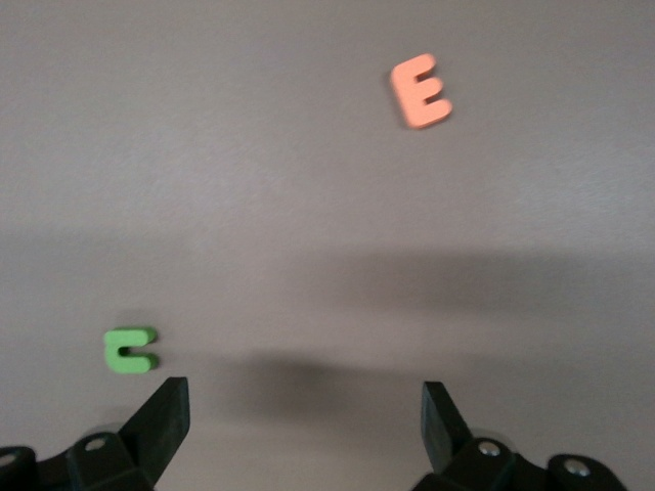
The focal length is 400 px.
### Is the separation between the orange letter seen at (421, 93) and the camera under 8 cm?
no

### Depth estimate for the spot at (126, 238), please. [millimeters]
212 mm

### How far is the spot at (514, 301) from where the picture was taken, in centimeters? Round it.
20 cm

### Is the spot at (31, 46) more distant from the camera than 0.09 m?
yes

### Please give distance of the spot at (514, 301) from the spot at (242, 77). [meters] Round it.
0.18 m

